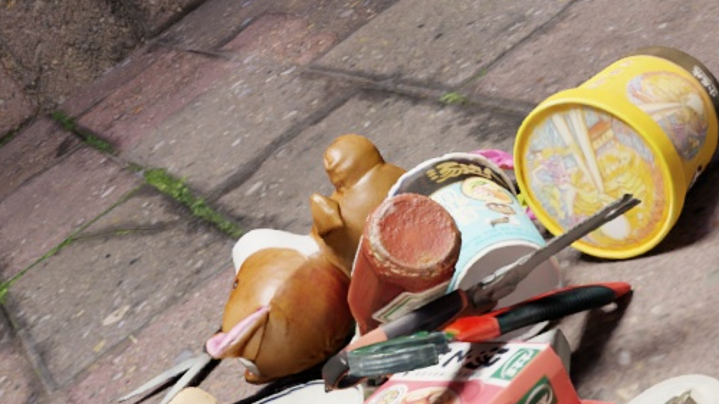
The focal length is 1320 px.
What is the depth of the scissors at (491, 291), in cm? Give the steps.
Edges: (322, 376), (638, 204)
Physical span across the line of sight ≈ 21.4 cm
Apparent span = √((638 − 322)² + (376 − 204)²) = 360 px
Depth = focal length × physical span ÷ apparent span = 1320 × 21.4 ÷ 360 = 78.5 cm
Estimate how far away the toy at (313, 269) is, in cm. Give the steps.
Edges: (343, 135), (264, 383)
Physical span across the line of sight ≈ 19.3 cm
Apparent span = √((343 − 264)² + (383 − 135)²) = 260 px
Depth = focal length × physical span ÷ apparent span = 1320 × 19.3 ÷ 260 = 98.0 cm
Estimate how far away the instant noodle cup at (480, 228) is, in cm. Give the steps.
Edges: (433, 156), (518, 299)
Physical span across the line of sight ≈ 11.2 cm
Apparent span = √((518 − 433)² + (299 − 156)²) = 166 px
Depth = focal length × physical span ÷ apparent span = 1320 × 11.2 ÷ 166 = 89.1 cm
